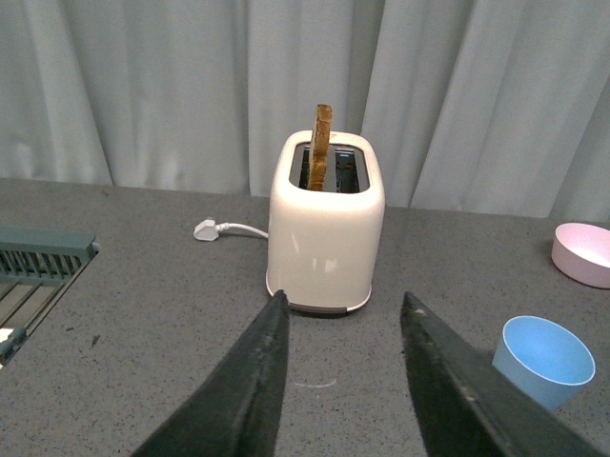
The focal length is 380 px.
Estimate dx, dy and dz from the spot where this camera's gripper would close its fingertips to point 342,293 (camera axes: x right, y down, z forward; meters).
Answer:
(0.035, 0.053, 0.352)

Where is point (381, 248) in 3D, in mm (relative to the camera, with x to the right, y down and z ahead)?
(124, 24, 611)

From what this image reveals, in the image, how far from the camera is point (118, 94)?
2.168 feet

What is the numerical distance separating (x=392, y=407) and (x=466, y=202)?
46.1cm

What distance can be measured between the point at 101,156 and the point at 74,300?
0.34 metres

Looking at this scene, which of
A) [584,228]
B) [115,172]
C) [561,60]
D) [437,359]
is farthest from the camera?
[115,172]

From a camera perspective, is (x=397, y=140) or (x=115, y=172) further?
(x=115, y=172)

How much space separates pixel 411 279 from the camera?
1.806 ft

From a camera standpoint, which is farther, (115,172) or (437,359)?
(115,172)

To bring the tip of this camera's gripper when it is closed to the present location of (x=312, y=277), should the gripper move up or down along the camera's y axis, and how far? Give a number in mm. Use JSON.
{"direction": "down", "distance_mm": 32}

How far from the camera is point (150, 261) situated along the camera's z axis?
1.828 feet

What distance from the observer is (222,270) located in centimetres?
54.4

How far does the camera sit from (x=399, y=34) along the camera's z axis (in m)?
0.56

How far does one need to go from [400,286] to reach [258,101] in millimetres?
378

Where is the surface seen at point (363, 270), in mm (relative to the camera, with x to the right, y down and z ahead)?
(69, 43, 444)

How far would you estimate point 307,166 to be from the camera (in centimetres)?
48.8

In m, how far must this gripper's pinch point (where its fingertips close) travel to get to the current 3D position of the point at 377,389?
0.34

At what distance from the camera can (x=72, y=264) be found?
584mm

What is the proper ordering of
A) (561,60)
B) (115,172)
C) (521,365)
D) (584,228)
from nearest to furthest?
(521,365)
(561,60)
(584,228)
(115,172)

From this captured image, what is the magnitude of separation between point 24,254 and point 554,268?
0.83 metres

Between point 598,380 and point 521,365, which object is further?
point 598,380

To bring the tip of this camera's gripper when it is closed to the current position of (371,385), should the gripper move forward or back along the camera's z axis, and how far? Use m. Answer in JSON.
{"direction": "forward", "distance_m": 0.300}

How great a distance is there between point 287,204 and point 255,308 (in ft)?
0.51

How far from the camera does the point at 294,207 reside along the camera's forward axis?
0.40 meters

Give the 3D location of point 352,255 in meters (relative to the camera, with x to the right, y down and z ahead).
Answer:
(0.053, 0.024, 0.424)

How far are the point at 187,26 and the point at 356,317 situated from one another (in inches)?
19.81

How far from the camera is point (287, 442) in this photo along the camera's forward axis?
348 mm
